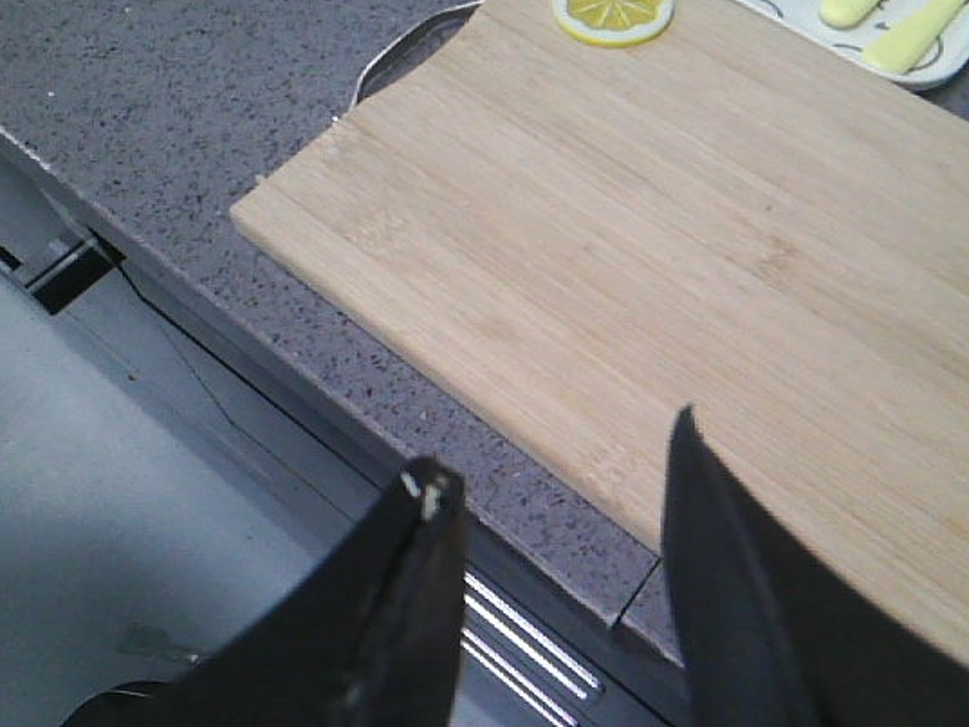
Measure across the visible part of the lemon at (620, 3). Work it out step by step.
True size ≈ 5.7 cm
Edge pixels: (553, 3), (672, 3)
Apparent size = 672 - 553 = 119 px
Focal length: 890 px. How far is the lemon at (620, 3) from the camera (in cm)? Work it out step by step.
Depth = focal length × true size / apparent size = 890 × 5.7 / 119 = 42.6 cm
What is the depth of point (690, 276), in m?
0.35
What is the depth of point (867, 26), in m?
0.44
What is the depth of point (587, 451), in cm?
31.2
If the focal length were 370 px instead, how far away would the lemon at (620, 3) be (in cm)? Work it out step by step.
Depth = focal length × true size / apparent size = 370 × 5.7 / 119 = 17.7 cm
